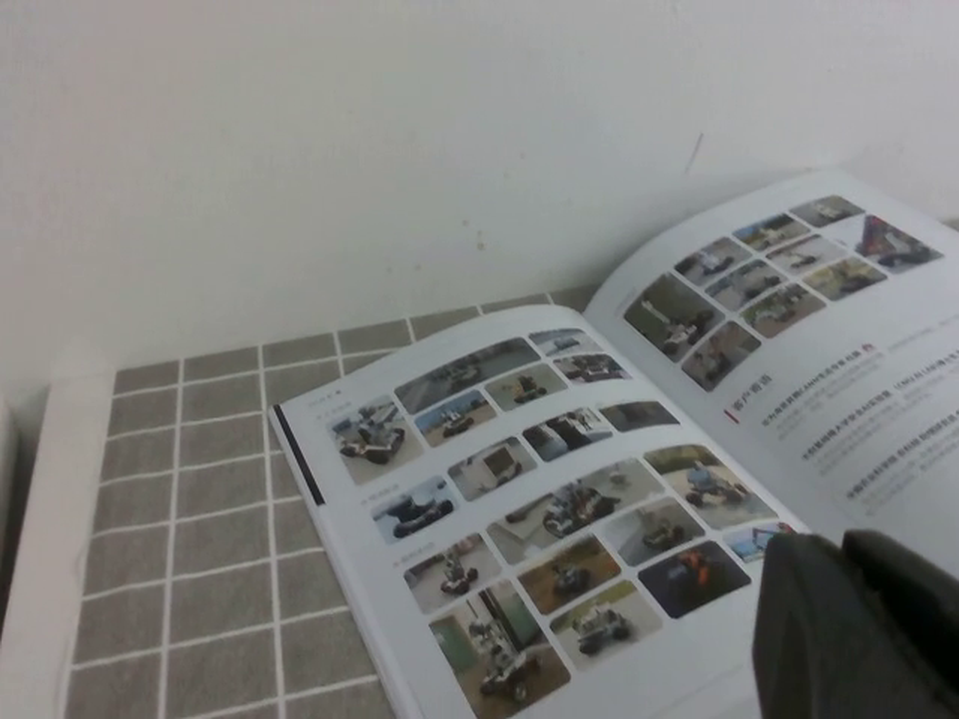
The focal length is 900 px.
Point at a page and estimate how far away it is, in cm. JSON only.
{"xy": [547, 539], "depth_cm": 42.5}
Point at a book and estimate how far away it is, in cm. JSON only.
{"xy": [547, 490], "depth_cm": 44.9}
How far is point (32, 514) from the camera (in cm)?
47.8
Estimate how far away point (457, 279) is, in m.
0.60
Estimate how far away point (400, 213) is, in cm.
55.3
